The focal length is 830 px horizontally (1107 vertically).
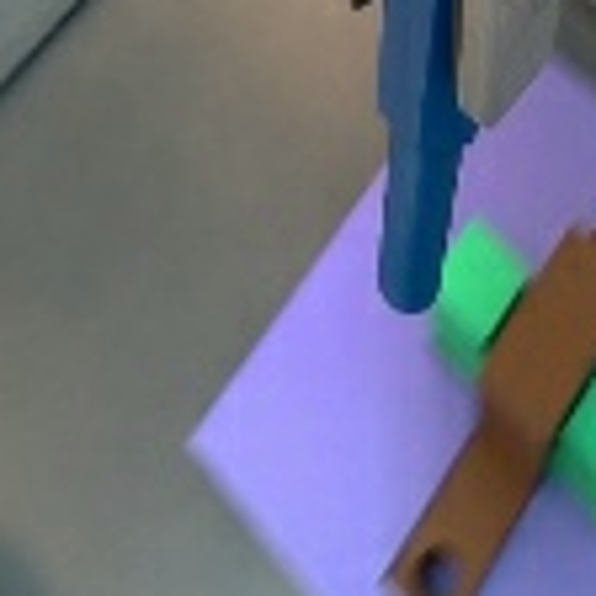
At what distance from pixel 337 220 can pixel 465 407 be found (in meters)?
0.130

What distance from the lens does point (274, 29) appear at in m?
0.515

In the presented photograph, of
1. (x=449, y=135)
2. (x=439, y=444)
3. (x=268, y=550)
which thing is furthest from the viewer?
(x=268, y=550)

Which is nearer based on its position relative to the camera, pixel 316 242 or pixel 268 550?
pixel 268 550

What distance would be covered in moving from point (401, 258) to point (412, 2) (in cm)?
5.3

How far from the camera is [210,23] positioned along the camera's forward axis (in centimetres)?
52.5

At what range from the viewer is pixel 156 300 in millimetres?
481

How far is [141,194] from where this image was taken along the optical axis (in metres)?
0.501

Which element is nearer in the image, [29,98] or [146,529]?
[146,529]

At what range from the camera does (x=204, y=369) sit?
464 mm

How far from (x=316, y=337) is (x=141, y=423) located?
0.117m

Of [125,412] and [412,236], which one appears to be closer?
[412,236]

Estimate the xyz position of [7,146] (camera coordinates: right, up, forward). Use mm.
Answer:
(-176, 71, 526)

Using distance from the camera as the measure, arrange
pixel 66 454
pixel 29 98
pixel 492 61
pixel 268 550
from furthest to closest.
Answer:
pixel 29 98 → pixel 66 454 → pixel 268 550 → pixel 492 61

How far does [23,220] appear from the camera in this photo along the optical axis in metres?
0.510

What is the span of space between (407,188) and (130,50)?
400 millimetres

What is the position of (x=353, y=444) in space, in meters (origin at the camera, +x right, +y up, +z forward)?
(0.026, -0.049, 0.384)

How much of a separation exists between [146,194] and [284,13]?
0.120m

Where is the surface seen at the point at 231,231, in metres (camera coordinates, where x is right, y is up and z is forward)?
(-0.037, 0.030, 0.484)

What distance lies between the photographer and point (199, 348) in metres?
0.468

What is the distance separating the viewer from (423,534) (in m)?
0.357

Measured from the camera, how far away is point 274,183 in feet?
1.597
